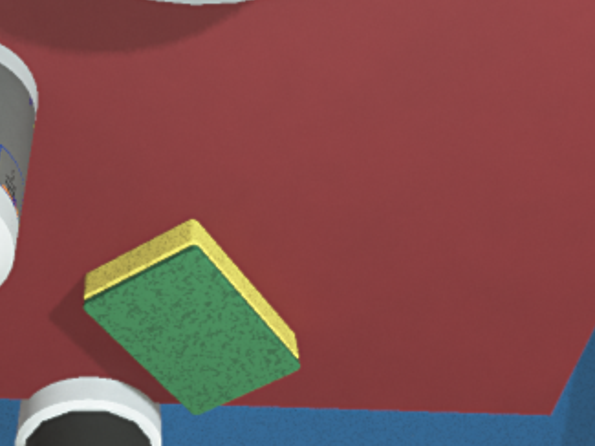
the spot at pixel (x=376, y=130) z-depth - 485 mm
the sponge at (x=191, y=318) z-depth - 518 mm
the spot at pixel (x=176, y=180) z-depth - 489 mm
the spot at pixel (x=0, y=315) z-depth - 535 mm
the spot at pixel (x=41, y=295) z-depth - 529 mm
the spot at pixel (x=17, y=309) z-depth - 534 mm
